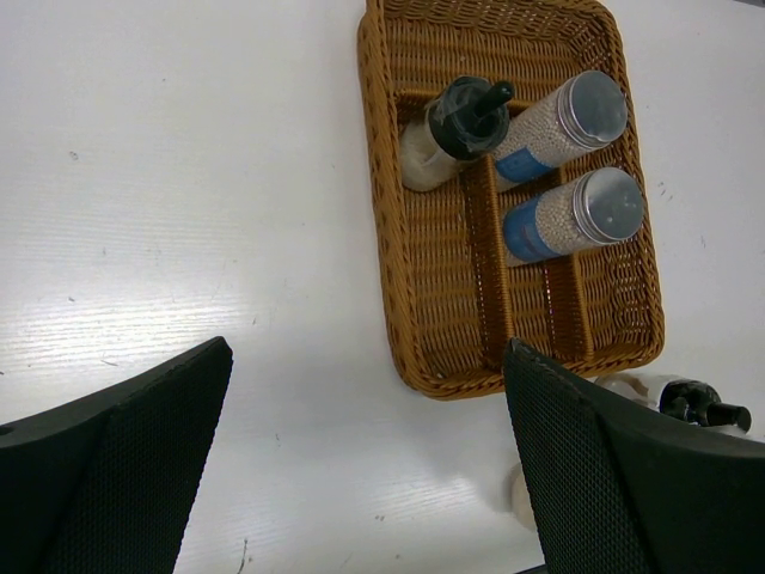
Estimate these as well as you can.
the silver-capped jar at 580,118 left-right relation to gripper = Right
forward distance from the jaw tips along the approach axis to the wicker tray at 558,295 = 22.5 centimetres
the condiment bottle at 460,126 lateral displacement from the fingertips = Right 6.4 centimetres
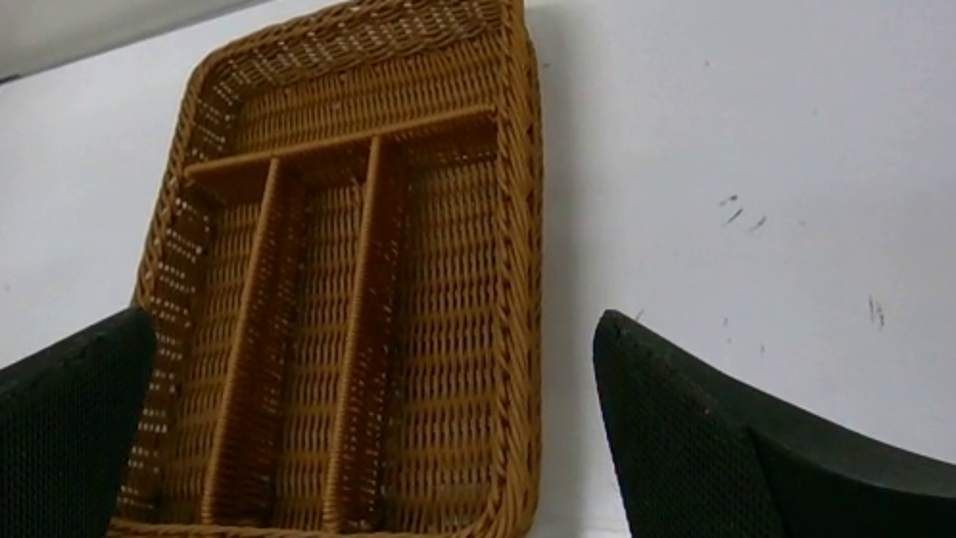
the wicker tray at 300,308 left-right relation to gripper = Left
forward distance from the jaw tips along the approach axis to the wicker tray = 22.0 centimetres
